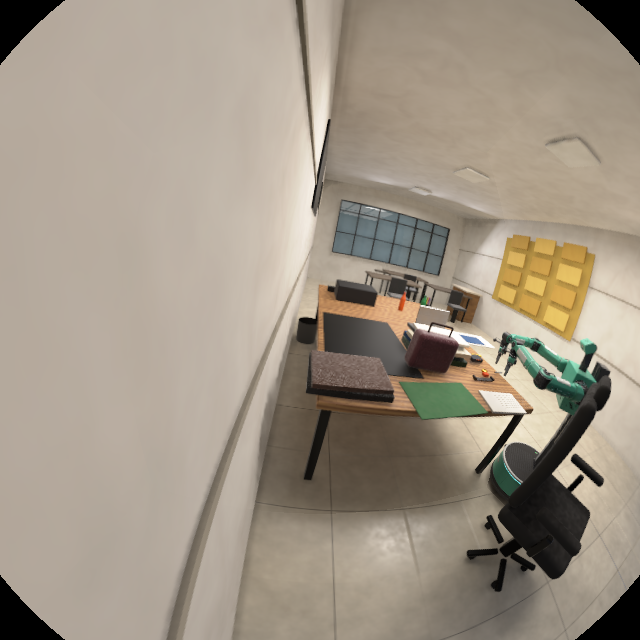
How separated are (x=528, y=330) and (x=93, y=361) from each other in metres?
6.189

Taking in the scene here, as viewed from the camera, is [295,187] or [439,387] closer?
[295,187]

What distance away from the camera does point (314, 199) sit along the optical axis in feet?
7.956

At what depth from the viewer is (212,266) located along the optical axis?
1.026ft

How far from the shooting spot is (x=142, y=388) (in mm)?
179

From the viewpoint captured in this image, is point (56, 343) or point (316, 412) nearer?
point (56, 343)

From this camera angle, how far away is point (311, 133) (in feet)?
3.212

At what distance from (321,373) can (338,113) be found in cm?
316.4

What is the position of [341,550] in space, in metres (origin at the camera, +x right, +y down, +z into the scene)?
(0.122, 1.306, 0.961)

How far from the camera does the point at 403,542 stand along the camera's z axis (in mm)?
1010

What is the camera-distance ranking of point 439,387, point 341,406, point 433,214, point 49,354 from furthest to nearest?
point 433,214
point 439,387
point 341,406
point 49,354

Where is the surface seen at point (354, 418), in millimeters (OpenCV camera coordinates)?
(316, 903, 2126)

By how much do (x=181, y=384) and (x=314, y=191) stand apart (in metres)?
2.580

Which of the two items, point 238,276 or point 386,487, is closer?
point 238,276

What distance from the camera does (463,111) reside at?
1558 millimetres

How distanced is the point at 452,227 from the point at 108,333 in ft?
29.243

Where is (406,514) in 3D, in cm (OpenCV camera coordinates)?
(57.6, 129.6, 121.4)

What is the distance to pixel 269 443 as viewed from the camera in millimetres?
1686

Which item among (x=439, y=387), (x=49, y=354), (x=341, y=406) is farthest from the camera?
(x=439, y=387)

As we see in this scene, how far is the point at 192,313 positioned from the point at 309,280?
23.571 ft

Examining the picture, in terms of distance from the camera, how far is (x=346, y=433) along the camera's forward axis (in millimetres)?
1929

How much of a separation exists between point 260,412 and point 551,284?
222.76 inches

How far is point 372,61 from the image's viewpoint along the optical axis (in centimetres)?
122.1
